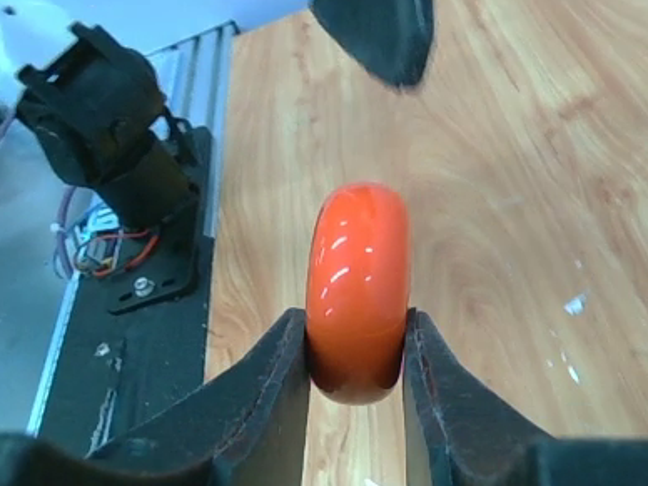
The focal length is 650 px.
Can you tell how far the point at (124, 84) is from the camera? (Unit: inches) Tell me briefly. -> The camera is separated from the point at (124, 84) by 17.5 inches.
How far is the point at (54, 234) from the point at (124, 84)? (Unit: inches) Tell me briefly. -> Going straight from the point at (54, 234) to the point at (124, 84) covers 8.2 inches.
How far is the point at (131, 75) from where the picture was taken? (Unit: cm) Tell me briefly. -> From the lens, the point at (131, 75) is about 44.8 centimetres away.
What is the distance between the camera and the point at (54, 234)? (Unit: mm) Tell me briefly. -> In this image, the depth of the point at (54, 234) is roughly 595 millimetres.
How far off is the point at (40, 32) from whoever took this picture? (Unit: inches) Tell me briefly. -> The point at (40, 32) lies at roughly 17.0 inches from the camera.
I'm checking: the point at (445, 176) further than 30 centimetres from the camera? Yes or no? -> Yes.
